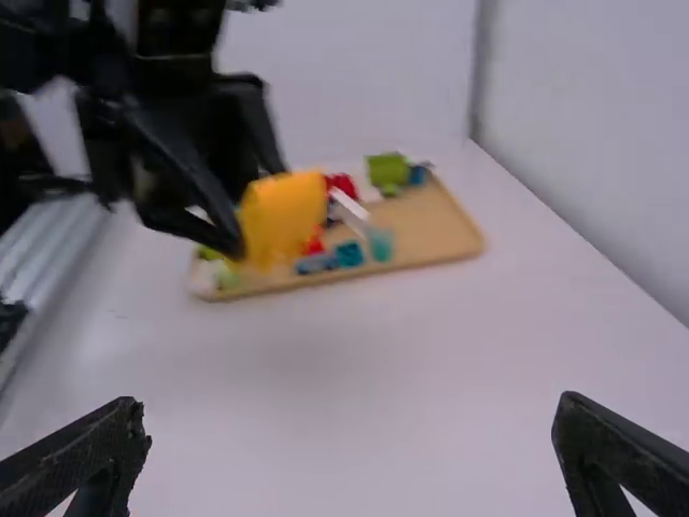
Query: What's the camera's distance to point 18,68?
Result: Maybe 9.0 in.
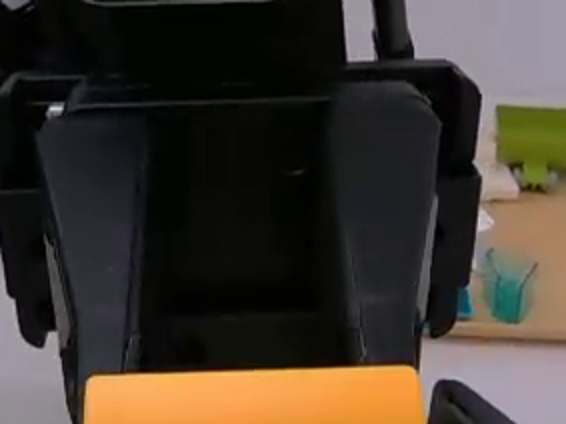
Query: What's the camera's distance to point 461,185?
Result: Maybe 6.8 in.
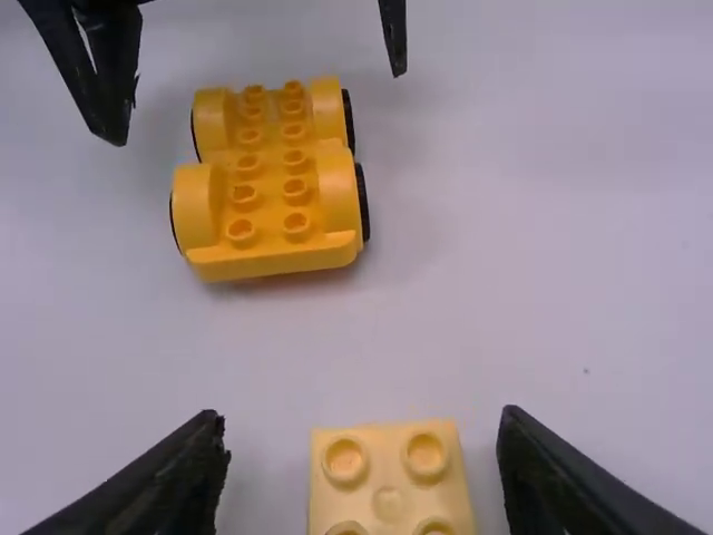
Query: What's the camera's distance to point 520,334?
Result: Maybe 5.1 in.
